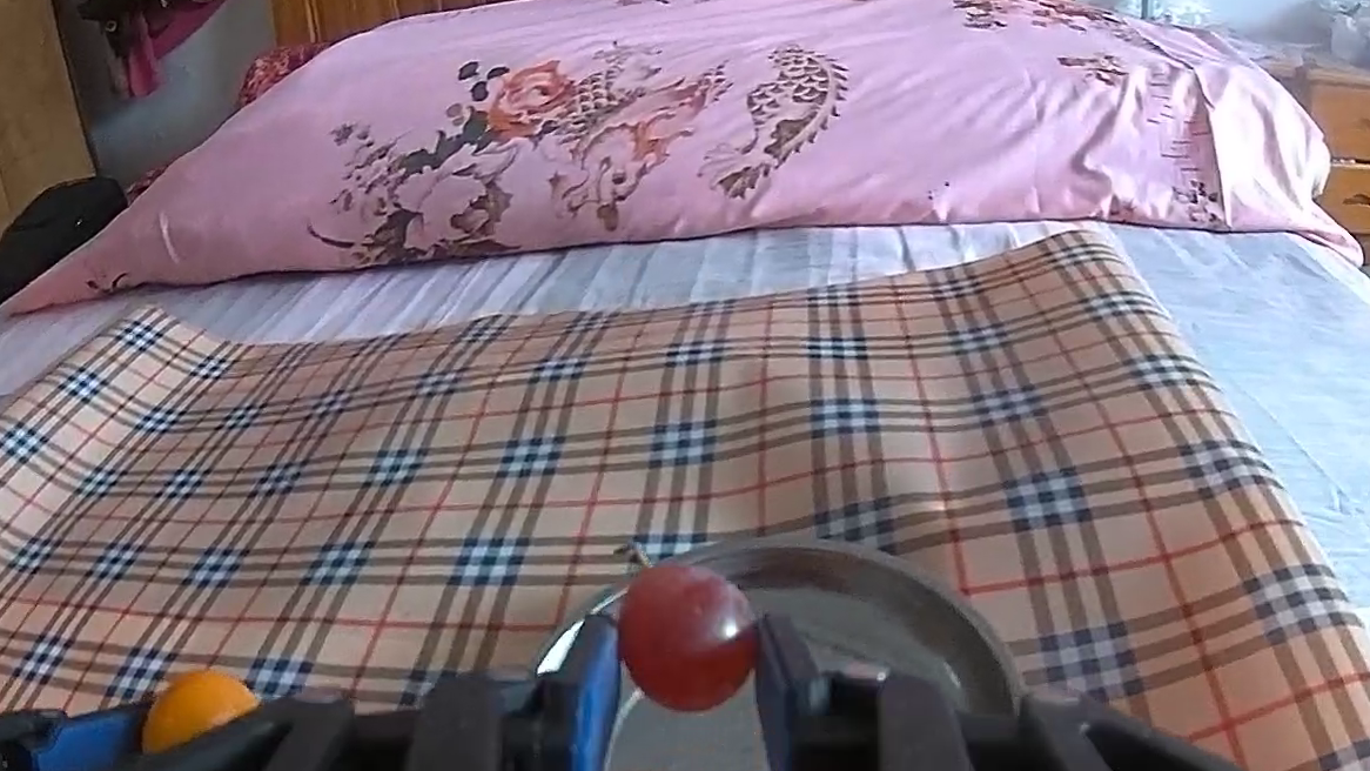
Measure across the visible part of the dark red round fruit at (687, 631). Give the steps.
Physical size ≈ 2.4 cm
Edges: (687, 564), (687, 710)
Size in pixels = 710 − 564 = 146 px
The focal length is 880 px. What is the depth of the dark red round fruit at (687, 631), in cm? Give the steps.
Depth = focal length × physical size ÷ size in pixels = 880 × 2.4 ÷ 146 = 14.5 cm
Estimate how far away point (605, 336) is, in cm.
67.4
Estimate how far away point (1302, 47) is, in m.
1.618
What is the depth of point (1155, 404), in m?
0.448
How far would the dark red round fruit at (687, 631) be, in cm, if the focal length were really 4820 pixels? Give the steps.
Depth = focal length × physical size ÷ size in pixels = 4820 × 2.4 ÷ 146 = 79.2 cm
